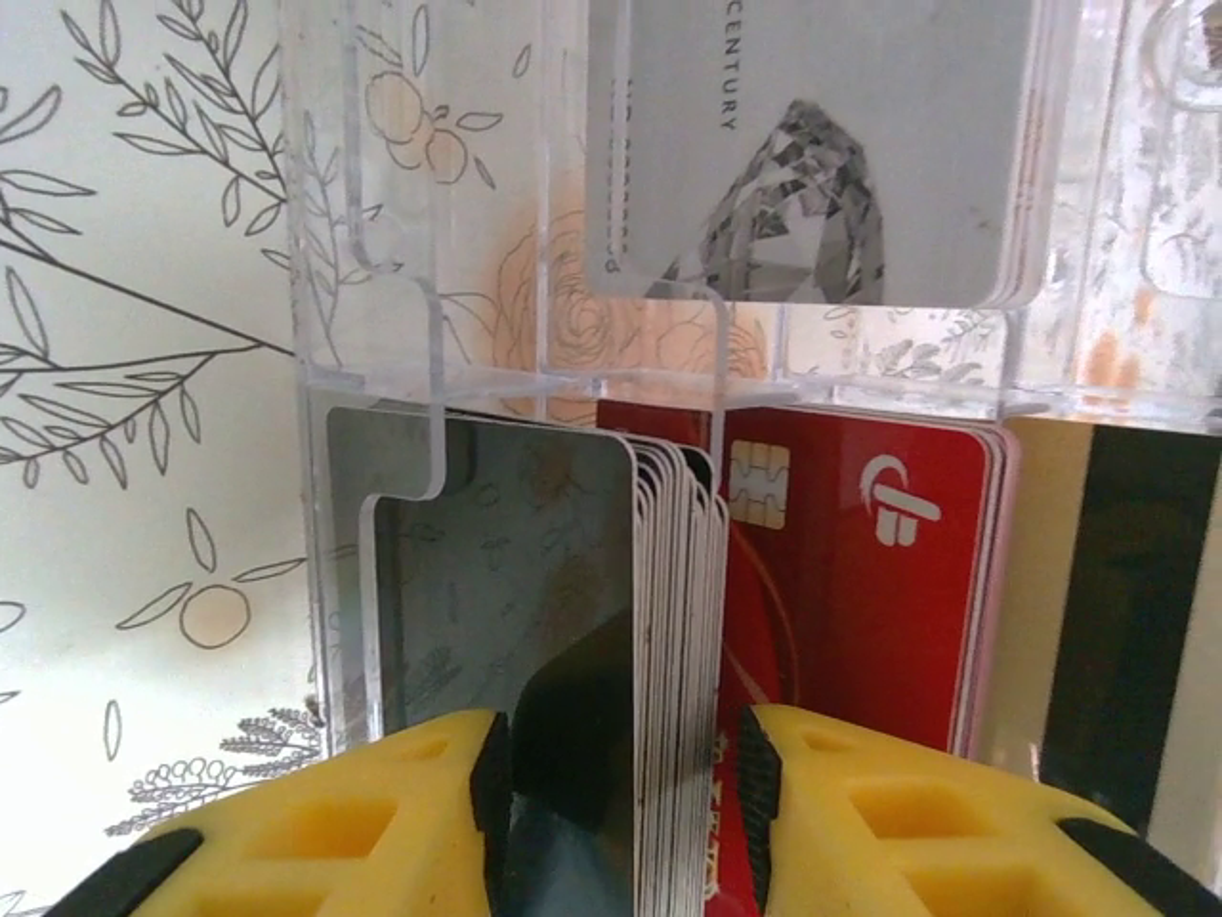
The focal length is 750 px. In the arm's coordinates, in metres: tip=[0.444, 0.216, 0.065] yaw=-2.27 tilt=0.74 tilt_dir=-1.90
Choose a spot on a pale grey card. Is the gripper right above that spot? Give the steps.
Pale grey card: at (841, 134)
Where the gripper would land: (626, 742)
Offset right in the image ~ 0.017 m
Offset up in the image ~ 0.071 m
Image right, in the arm's axes = (cos(yaw), sin(yaw)) = (cos(-2.27), sin(-2.27)) = (-0.644, -0.765)
Image up, in the arm's axes = (-sin(yaw), cos(yaw)) = (0.765, -0.644)
Move = offset right * image right + offset up * image up = 0.017 * (-0.644, -0.765) + 0.071 * (0.765, -0.644) = (0.043, -0.059) m
Goal = tip + move = (0.444, 0.216) + (0.043, -0.059) = (0.487, 0.157) m
Length of the move = sqrt(0.043**2 + (-0.059)**2) = 0.073 m
Lined up (within 0.02 m)? 0.073 >= 0.02, so no
